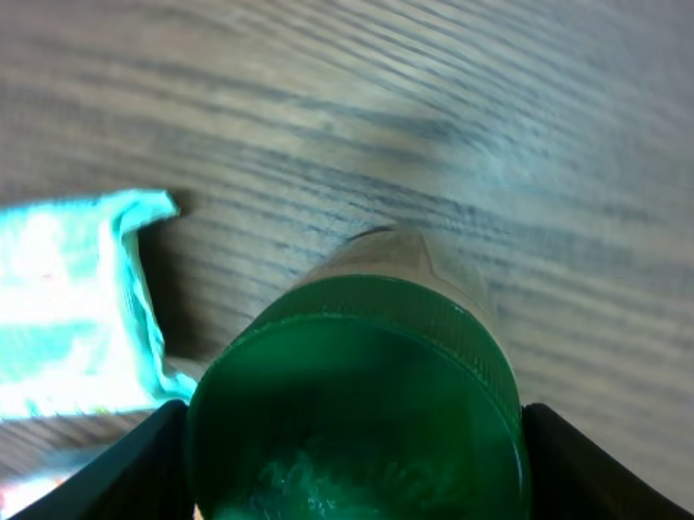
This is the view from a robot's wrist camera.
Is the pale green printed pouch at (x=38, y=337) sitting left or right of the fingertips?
Left
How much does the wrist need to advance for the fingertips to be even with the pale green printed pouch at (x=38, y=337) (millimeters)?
53 mm
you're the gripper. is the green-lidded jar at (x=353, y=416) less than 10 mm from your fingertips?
Nope
